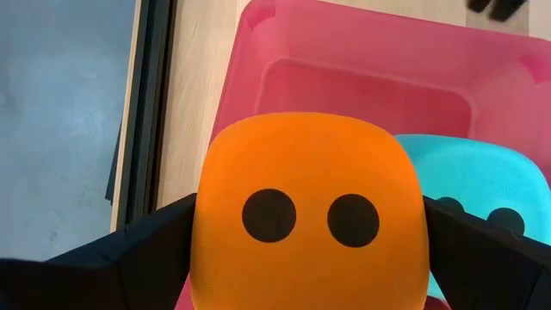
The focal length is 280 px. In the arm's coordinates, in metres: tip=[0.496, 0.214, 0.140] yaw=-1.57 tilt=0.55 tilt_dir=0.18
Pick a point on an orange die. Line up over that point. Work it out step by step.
Orange die: at (310, 216)
Going straight down, the gripper lands at: (303, 206)
Gap right in the picture ≈ 0.003 m
Gap up in the picture ≈ -0.004 m
Picture right, in the arm's axes = (cos(yaw), sin(yaw)) = (cos(-1.57), sin(-1.57)) = (0.001, -1.000)
Picture up, in the arm's axes = (-sin(yaw), cos(yaw)) = (1.000, 0.001)
Move = gap right · picture right + gap up · picture up = 0.003 · (0.001, -1.000) + (-0.004) · (1.000, 0.001) = (-0.004, -0.003) m
New position = tip + move = (0.496, 0.214) + (-0.004, -0.003) = (0.492, 0.211) m
Length of the move = √((-0.004)² + (-0.003)²) = 0.005 m
Lined up already (within 0.02 m)? 0.005 < 0.02, so yes
